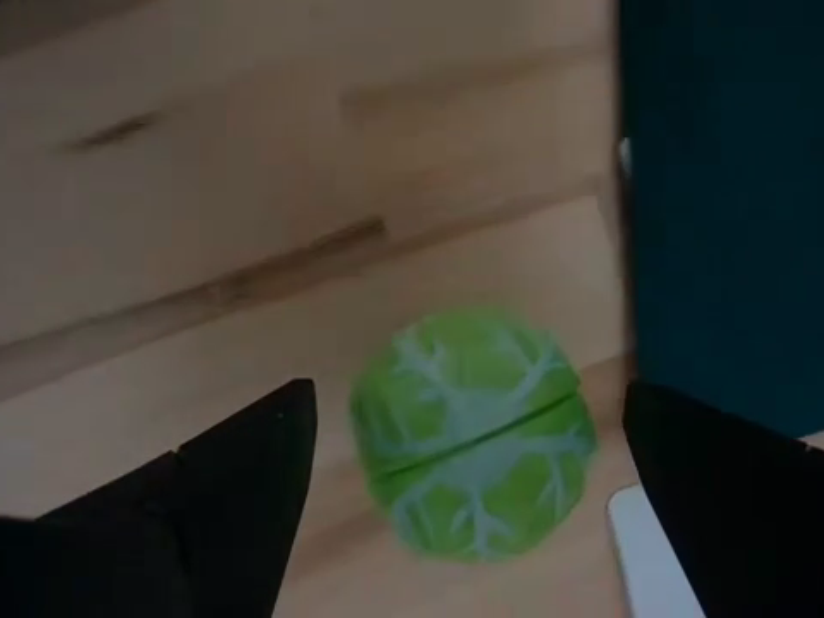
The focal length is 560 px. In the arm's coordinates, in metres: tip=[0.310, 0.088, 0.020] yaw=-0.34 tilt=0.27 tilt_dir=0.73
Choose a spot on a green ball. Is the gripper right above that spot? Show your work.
Green ball: at (471, 435)
Where the gripper would land: (474, 411)
Gap right in the picture ≈ -0.002 m
Gap up in the picture ≈ -0.002 m
Picture right, in the arm's axes = (cos(yaw), sin(yaw)) = (cos(-0.34), sin(-0.34)) = (0.943, -0.333)
Picture up, in the arm's axes = (-sin(yaw), cos(yaw)) = (0.333, 0.943)
Move = gap right × picture right + gap up × picture up = -0.002 × (0.943, -0.333) + (-0.002) × (0.333, 0.943) = (-0.003, -0.001) m
Target = tip + move = (0.310, 0.088) + (-0.003, -0.001) = (0.307, 0.087) m
Distance to move = √((-0.003)² + (-0.001)²) = 0.003 m
Lined up (within 0.02 m)? 0.003 < 0.02, so yes
